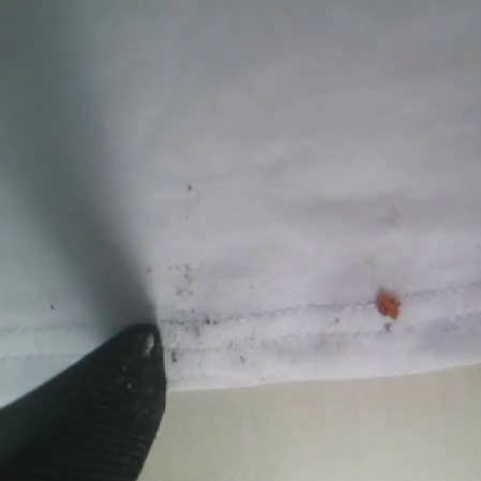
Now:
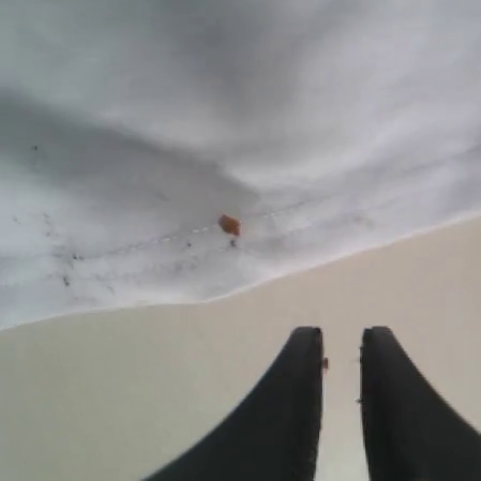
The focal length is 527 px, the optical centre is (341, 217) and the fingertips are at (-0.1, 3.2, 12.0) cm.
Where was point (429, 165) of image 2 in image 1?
out of view
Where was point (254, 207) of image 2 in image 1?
[420, 284]
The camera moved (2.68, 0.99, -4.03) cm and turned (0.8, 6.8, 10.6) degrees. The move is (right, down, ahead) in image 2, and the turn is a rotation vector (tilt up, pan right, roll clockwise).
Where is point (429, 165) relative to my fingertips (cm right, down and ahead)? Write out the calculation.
In image 1: out of view, so can't triangulate
Estimated depth ≈ 16.9 cm
Right of the camera = (x − centre x) × depth ÷ focal length = (429 − 341) × 16.9 ÷ 527 = 2.8 cm
Down from the camera = (y − centre y) × depth ÷ focal length = (165 − 217) × 16.9 ÷ 527 = -1.7 cm
From the fingertips = (right, down, depth) − fingertips = (2.8, -1.7, 16.9) − (-0.1, 3.2, 12.0) = (2.9, -4.9, 4.9) cm
If I closed now, would that point be between the fingertips? no
